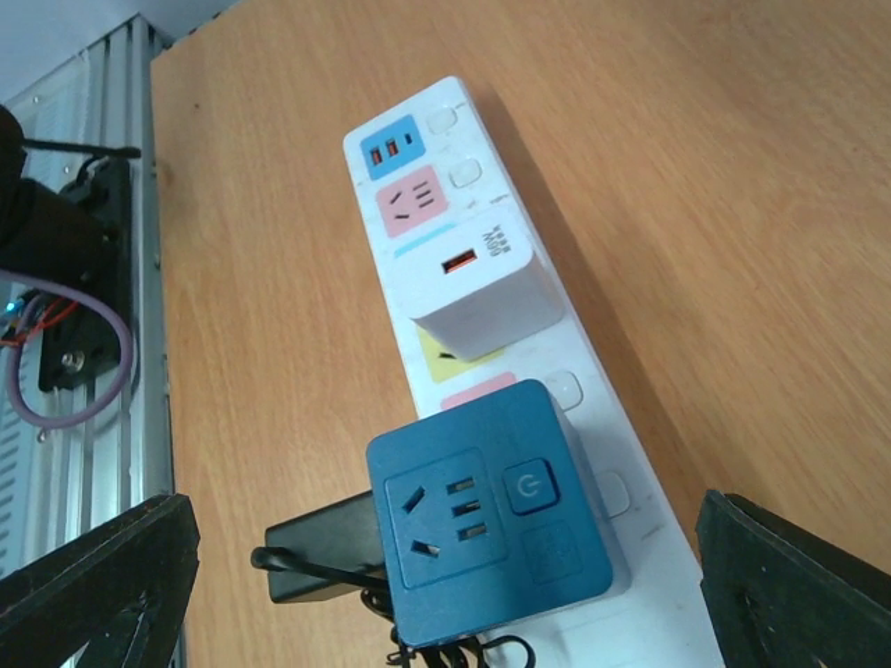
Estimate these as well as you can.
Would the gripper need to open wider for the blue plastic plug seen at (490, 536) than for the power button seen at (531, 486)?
Yes.
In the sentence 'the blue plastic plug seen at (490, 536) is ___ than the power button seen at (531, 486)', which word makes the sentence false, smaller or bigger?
Smaller.
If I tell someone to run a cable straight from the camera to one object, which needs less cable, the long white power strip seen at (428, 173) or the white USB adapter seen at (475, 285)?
The white USB adapter.
